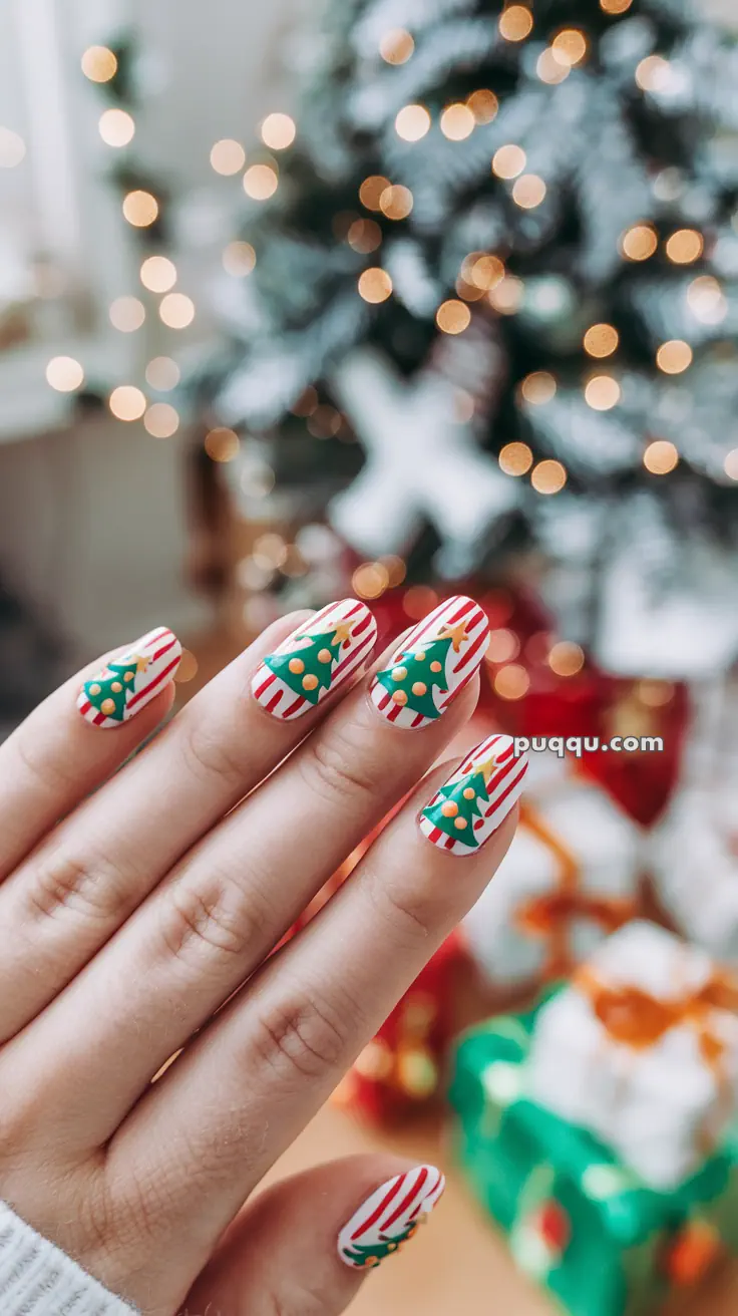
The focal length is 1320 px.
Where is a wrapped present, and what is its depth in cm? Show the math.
Position in the image: (556, 886)
Edges: (497, 983), (608, 796)
Apparent size = sqrt((608 - 497)**2 + (983 - 796)**2) = 217 px
Actual size ~ 15.0 cm
Depth = focal length * actual size / apparent size = 1320 * 15.0 / 217 = 91.2 cm
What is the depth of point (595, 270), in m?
1.008
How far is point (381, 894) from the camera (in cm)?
47.7
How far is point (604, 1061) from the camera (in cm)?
75.3
